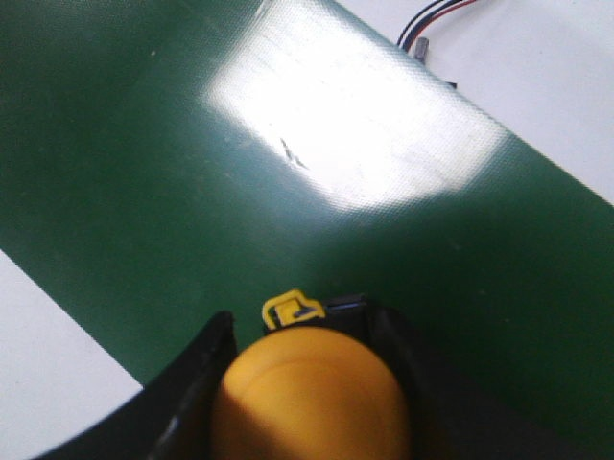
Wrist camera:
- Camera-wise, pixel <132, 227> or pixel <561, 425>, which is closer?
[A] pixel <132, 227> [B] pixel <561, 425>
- [B]
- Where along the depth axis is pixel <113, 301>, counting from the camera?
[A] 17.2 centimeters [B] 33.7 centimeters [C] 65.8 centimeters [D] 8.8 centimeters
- [A]
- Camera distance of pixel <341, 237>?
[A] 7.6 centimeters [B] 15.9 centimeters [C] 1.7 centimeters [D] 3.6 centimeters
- [B]
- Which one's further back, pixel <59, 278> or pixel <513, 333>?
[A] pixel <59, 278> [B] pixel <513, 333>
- [A]
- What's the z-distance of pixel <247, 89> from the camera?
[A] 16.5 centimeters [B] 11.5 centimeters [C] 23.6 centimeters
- [A]
